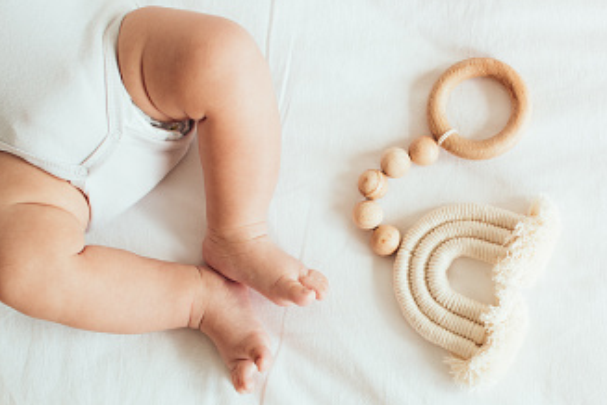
How distant is the spot at pixel (479, 140) from the beaded wooden toy at (461, 236)?
Answer:
The vector from the beaded wooden toy at (461, 236) to the spot at pixel (479, 140) has a length of 7.9 centimetres.
How distant is the spot at pixel (435, 147) from the spot at pixel (108, 38)?
Answer:
The vector from the spot at pixel (108, 38) to the spot at pixel (435, 147) has a length of 24.1 centimetres.
please estimate depth for the spot at pixel (435, 147)
Answer:
The distance between the lens and the spot at pixel (435, 147) is 81.6 centimetres.
Range to the spot at pixel (108, 38)?
Answer:
Relative to the camera, the spot at pixel (108, 38) sits at a depth of 76.8 centimetres.
How far off is the beaded wooden toy at (461, 236) from whoever took this picture?
Answer:
The range from the camera to the beaded wooden toy at (461, 236) is 79.9 centimetres.
What's the camera depth reading for the spot at pixel (249, 370)?
Answer:
Looking through the camera, the spot at pixel (249, 370) is about 78.6 centimetres away.
What depth would a depth sensor at the camera report for the spot at pixel (479, 140)?
Answer:
The camera sees the spot at pixel (479, 140) at a depth of 82.6 centimetres.
